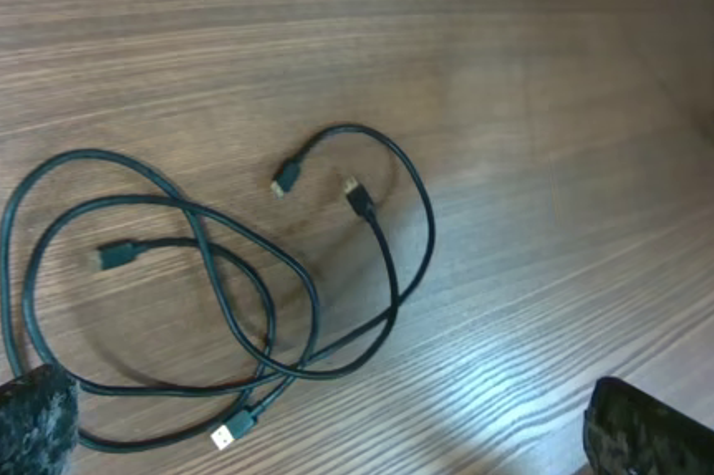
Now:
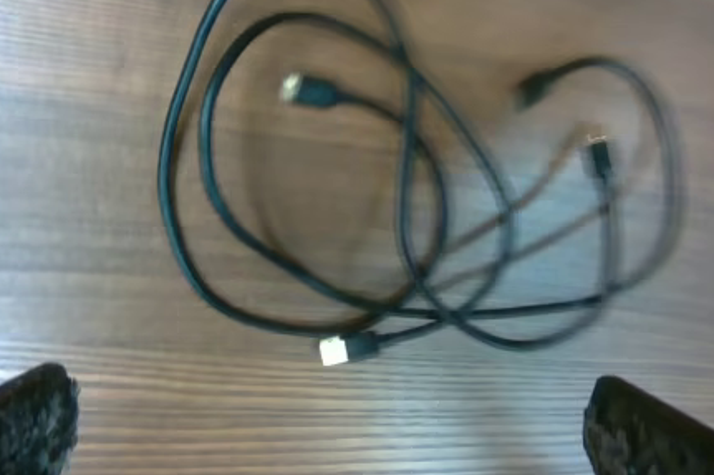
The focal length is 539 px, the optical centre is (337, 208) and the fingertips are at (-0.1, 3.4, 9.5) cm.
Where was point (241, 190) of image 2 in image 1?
[90, 351]
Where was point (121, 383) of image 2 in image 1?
out of view
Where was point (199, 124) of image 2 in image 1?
[25, 321]
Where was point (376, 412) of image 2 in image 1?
[283, 462]
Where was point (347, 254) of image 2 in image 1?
[199, 357]
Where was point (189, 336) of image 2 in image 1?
out of view
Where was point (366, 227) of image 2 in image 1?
[206, 329]
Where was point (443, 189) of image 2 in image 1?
[254, 274]
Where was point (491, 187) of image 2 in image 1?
[289, 256]
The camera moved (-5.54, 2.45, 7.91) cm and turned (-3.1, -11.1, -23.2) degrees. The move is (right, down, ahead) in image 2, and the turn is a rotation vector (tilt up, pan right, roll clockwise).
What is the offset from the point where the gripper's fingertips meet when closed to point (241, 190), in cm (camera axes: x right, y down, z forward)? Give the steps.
Same point in image 1: (90, 351)
Lens distortion: small
Corrected for the turn = (90, 351) rotated by (3.1, 11.1, 23.2) degrees = (179, 232)
Disparity in x = 179 − 241 = -62 px
Pixels from centre = 179 − 337 = -158 px
Depth = (focal length × move right − pixels from centre × move ahead) / disparity = (539 × (-5.54) − (-158) × 7.91) / (-62) = (-2986.06 − (-1249.78)) / (-62) = -1736.28 / (-62) = 28.0 cm
Right of the camera = (x − centre x) × depth / focal length = (241 − 337) × 28.0 / 539 = -5.0 cm
Down from the camera = (y − centre y) × depth / focal length = (190 − 208) × 28.0 / 539 = -0.9 cm
From the fingertips = (right, down, depth) − fingertips = (-5.0, -0.9, 28.0) − (-0.1, 3.4, 9.5) = (-4.9, -4.3, 18.5) cm
Would closing now pinch that exact spot? no
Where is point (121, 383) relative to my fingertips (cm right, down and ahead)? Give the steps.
Same point in image 1: out of view, so can't triangulate
Depth ≈ 27.7 cm
Right of the camera = (x − centre x) × depth / focal length = (121 − 337) × 27.7 / 539 = -11.1 cm
Down from the camera = (y − centre y) × depth / focal length = (383 − 208) × 27.7 / 539 = 9.0 cm
From the fingertips = (right, down, depth) − fingertips = (-11.1, 9.0, 27.7) − (-0.1, 3.4, 9.5) = (-11.0, 5.6, 18.2) cm
Would closing now pinch that exact spot? no
